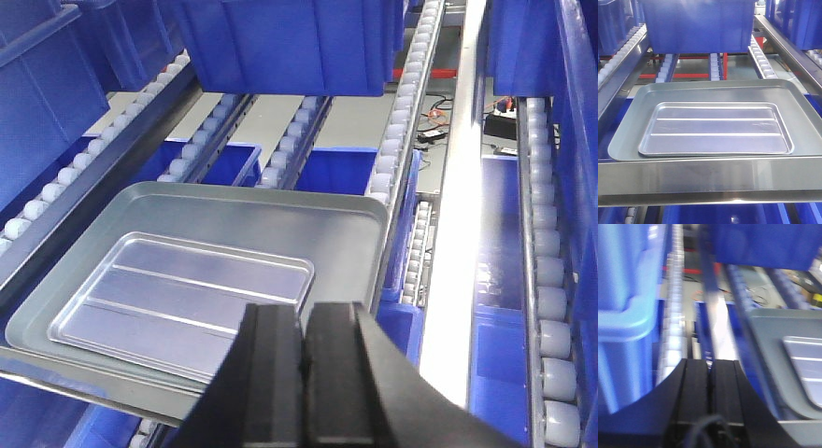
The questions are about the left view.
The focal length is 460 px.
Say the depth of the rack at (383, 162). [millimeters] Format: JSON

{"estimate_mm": 595}

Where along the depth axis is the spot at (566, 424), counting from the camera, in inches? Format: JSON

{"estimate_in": 12.6}

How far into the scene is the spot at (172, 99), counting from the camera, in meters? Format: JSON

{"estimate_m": 0.730}

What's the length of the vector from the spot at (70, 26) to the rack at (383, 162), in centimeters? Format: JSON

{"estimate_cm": 48.1}

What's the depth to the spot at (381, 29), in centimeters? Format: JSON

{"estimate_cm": 62.3}

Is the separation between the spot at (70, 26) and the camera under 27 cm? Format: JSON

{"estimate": false}

